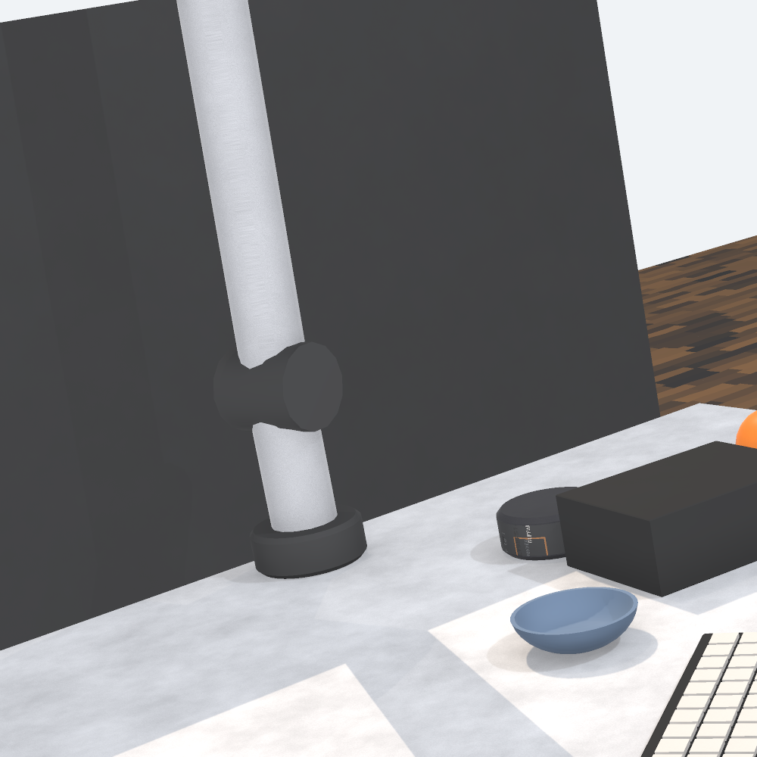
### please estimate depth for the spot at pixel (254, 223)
~1.37 m

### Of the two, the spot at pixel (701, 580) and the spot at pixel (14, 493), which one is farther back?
The spot at pixel (14, 493)

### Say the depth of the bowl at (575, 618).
~1.18 m

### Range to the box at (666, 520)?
~1.21 m

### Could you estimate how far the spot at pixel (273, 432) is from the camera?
~1.40 m

